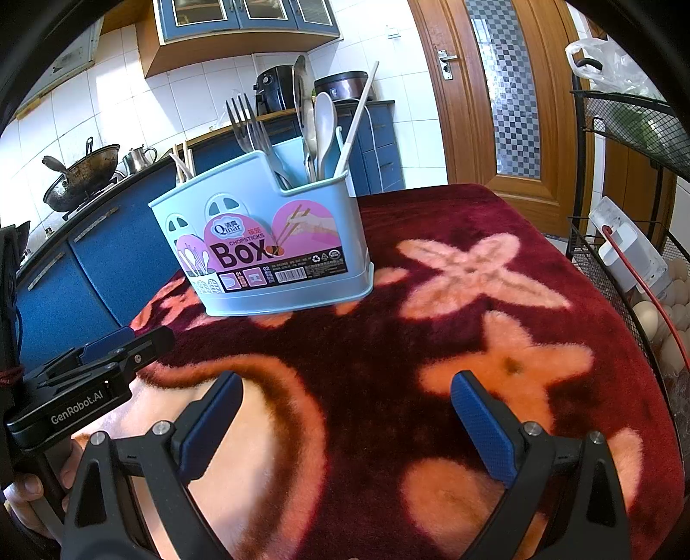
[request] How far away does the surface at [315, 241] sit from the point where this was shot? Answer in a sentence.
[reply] The depth of the surface at [315, 241] is 19.9 centimeters.
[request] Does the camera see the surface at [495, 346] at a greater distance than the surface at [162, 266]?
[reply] No
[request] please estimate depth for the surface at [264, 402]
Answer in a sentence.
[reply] In camera coordinates, the surface at [264, 402] has a depth of 15.2 centimeters.
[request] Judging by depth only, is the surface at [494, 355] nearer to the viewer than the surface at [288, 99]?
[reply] Yes
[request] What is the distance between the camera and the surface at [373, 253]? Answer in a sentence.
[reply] The surface at [373, 253] appears at a camera distance of 28.3 centimeters.
